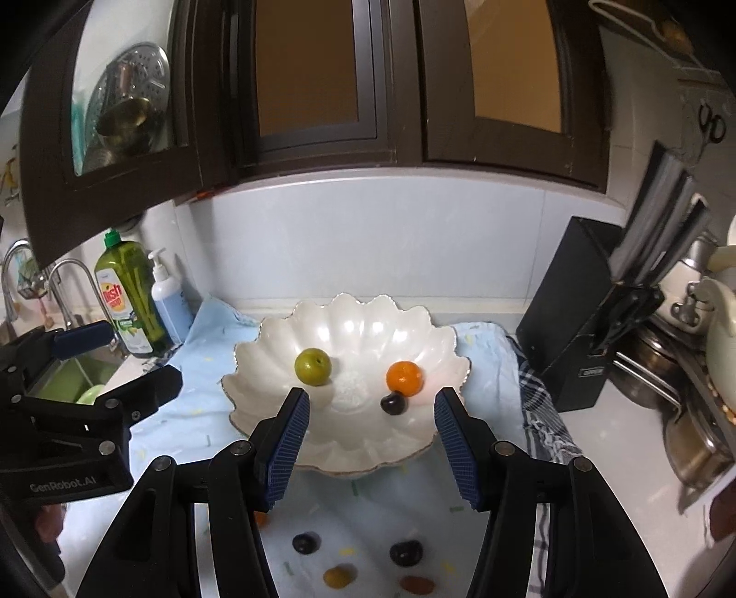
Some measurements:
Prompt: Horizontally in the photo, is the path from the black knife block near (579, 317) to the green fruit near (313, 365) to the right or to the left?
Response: left

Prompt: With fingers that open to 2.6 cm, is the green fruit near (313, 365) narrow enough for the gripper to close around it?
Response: no

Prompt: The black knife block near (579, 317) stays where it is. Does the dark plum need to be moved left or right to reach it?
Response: right

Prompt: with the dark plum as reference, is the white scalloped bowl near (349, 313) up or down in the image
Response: up

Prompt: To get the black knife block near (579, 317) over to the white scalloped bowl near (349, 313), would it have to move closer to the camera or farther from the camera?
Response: farther

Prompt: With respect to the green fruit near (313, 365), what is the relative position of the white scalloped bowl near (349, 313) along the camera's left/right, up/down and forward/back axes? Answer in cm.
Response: 4 right, 6 up and 9 forward

